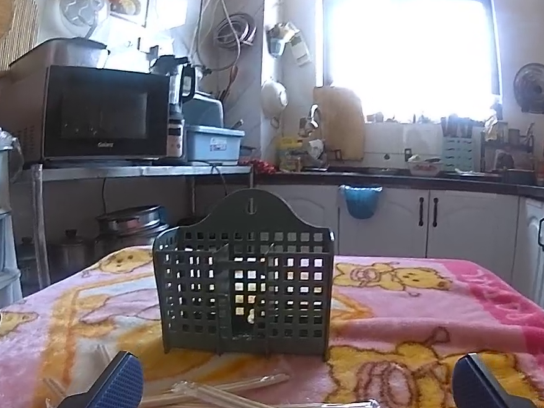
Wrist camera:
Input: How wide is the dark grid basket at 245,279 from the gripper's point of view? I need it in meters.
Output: approximately 0.175 m
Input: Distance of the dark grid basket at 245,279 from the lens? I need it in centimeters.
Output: approximately 36.4 cm
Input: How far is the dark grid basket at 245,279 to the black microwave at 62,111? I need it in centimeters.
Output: approximately 83.3 cm
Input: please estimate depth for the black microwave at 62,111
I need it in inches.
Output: approximately 32.2 in
